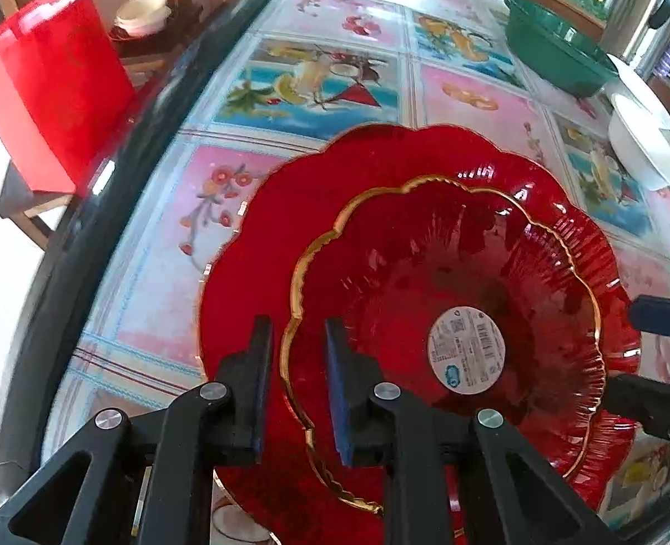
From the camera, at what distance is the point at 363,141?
14.1 centimetres

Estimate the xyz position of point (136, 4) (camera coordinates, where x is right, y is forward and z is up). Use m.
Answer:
(-0.523, 0.600, 0.733)

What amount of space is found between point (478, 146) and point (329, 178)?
80 mm

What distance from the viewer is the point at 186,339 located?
139 mm

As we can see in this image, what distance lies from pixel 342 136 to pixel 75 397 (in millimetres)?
169

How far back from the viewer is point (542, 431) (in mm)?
127

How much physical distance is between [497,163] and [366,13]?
0.271m

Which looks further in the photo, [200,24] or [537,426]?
[200,24]

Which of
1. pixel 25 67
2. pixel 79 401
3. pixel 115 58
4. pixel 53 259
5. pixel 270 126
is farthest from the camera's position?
pixel 115 58

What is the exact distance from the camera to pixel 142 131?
0.178 metres

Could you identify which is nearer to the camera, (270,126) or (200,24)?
(270,126)

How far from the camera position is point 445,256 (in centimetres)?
16.4

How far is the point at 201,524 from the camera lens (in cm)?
4.8

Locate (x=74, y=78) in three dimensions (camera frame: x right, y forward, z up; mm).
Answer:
(-366, 324, 274)

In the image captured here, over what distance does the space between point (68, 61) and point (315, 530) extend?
0.553m

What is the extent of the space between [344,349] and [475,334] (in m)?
0.086

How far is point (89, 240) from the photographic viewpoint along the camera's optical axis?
0.146 metres

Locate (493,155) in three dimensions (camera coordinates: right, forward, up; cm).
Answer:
(8.2, 15.4, 5.7)

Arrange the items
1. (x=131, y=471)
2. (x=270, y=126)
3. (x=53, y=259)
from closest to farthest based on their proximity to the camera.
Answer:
(x=131, y=471)
(x=53, y=259)
(x=270, y=126)

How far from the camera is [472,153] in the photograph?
0.153 m

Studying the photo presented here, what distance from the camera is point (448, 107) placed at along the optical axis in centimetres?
23.7

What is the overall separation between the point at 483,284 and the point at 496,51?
32.0 centimetres
